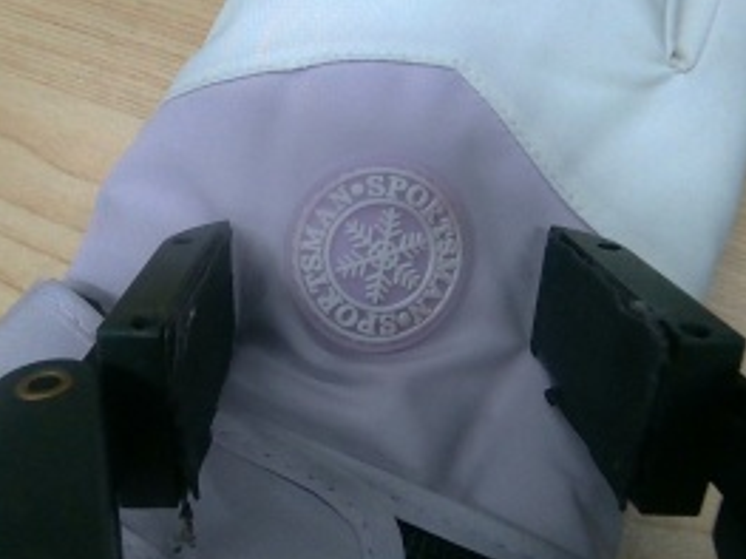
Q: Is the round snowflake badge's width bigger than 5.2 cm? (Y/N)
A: N
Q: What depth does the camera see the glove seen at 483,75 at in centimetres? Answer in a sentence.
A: From where the picture was taken, the glove seen at 483,75 is about 9.4 cm away.
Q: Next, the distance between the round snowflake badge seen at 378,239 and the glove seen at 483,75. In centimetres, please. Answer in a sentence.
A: The glove seen at 483,75 lies at a distance from the round snowflake badge seen at 378,239 of about 3.0 cm.
